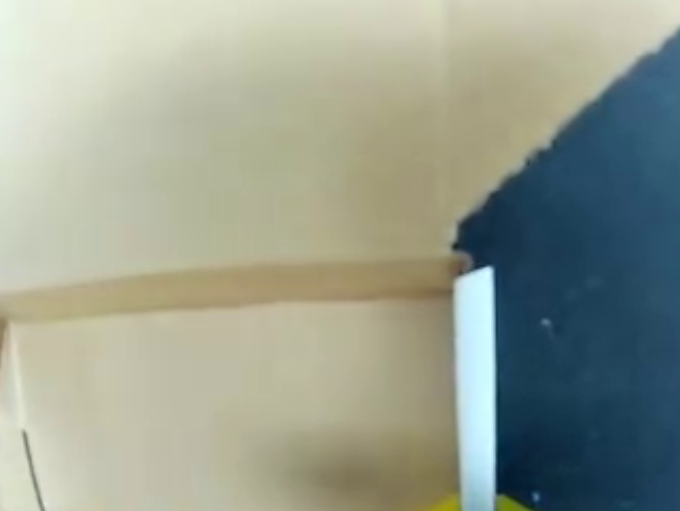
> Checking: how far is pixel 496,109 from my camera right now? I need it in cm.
Looks like 10.9 cm.
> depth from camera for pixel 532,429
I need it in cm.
Depth: 9.6 cm.
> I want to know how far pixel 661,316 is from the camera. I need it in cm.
Somewhere near 9.0 cm.
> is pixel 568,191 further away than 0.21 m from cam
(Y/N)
N.
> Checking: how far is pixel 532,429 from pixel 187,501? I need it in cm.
About 11.1 cm, straight-line.
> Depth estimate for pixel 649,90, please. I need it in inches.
It's about 3.8 in away.
